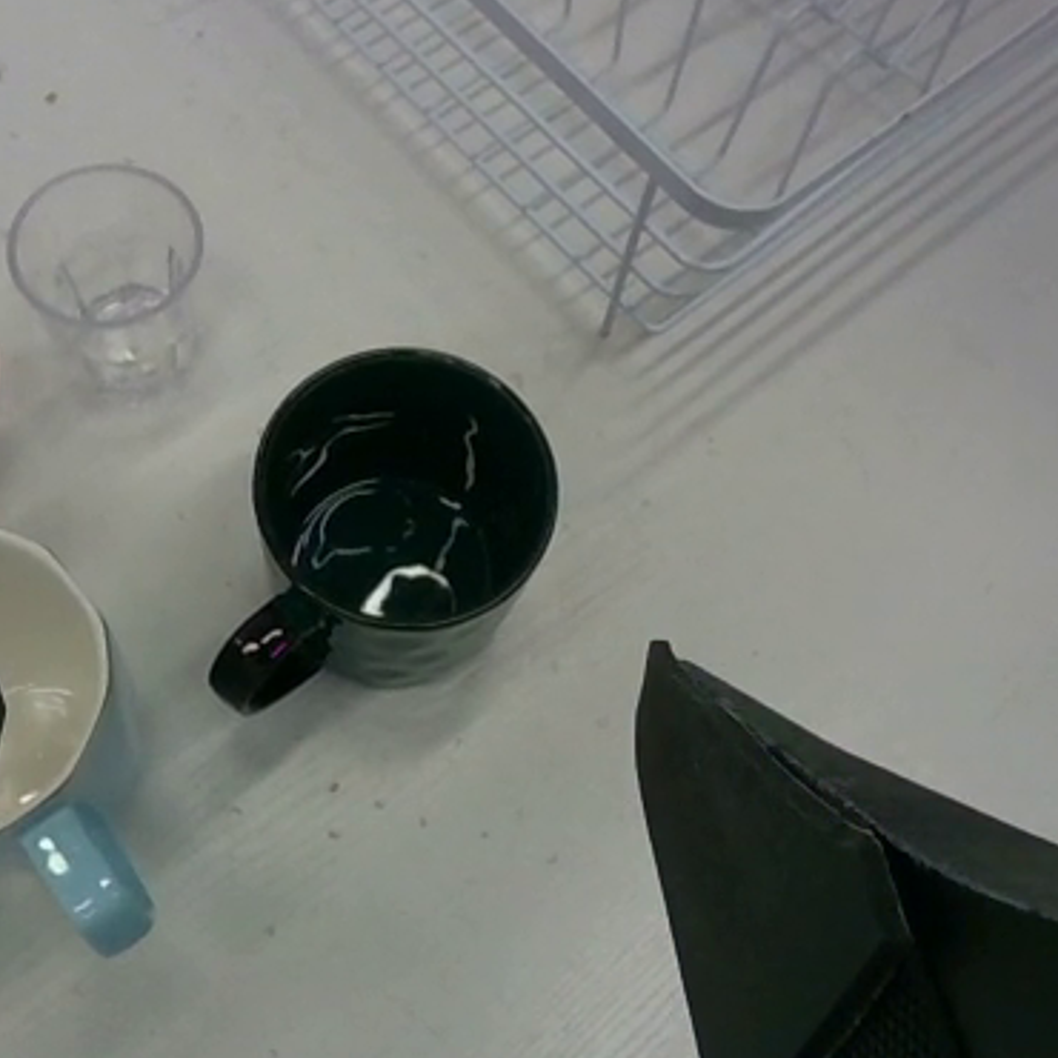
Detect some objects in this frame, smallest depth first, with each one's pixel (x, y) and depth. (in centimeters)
1. dark green mug: [404, 501], 40.1 cm
2. clear glass cup: [110, 255], 40.6 cm

